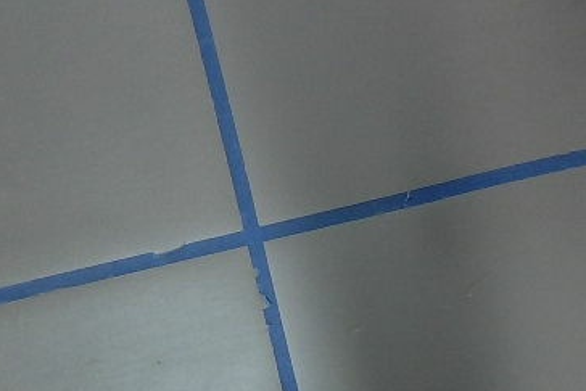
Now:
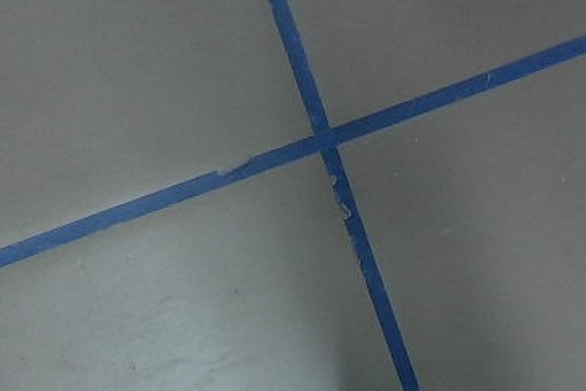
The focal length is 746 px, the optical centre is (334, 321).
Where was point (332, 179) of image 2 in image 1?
[255, 271]
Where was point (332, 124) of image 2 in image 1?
[261, 223]
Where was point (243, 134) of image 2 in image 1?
[180, 223]
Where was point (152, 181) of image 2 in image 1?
[94, 255]
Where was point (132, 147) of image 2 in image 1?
[80, 224]
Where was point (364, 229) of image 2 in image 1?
[281, 319]
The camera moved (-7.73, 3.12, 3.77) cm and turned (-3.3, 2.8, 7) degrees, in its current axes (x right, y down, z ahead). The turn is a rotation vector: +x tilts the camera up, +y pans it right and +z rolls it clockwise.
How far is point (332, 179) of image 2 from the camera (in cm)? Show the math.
Match in image 1: (255, 271)
Lens distortion: small
Corrected for the turn = (255, 271) rotated by (3.3, -2.8, -7) degrees = (209, 240)
Disparity in x = 209 - 332 = -123 px
Pixels from centre = 209 - 334 = -125 px
Depth = (focal length × move right - pixels from centre × move ahead) / disparity = (746 × (-7.73) - (-125) × 3.77) / (-123) = (-5766.58 - (-471.25)) / (-123) = -5295.33 / (-123) = 43.1 cm
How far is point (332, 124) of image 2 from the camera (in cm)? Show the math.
Match in image 1: (261, 223)
Lens distortion: small
Corrected for the turn = (261, 223) rotated by (3.3, -2.8, -7) degrees = (209, 190)
Disparity in x = 209 - 332 = -123 px
Pixels from centre = 209 - 334 = -125 px
Depth = (focal length × move right - pixels from centre × move ahead) / disparity = (746 × (-7.73) - (-125) × 3.77) / (-123) = (-5766.58 - (-471.25)) / (-123) = -5295.33 / (-123) = 43.1 cm
